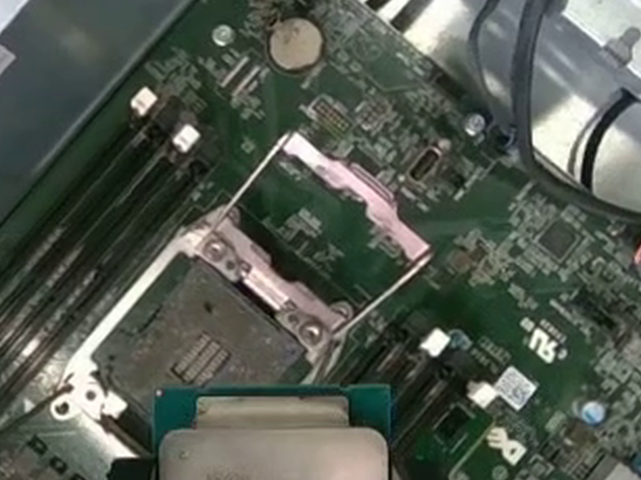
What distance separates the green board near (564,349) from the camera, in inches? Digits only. 12.7
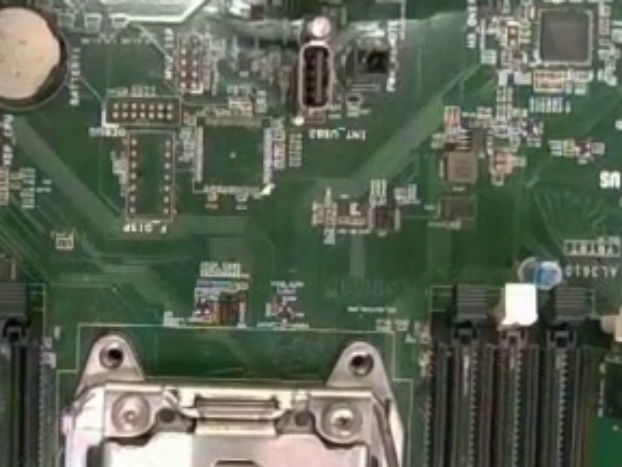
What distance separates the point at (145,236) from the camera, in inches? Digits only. 7.5
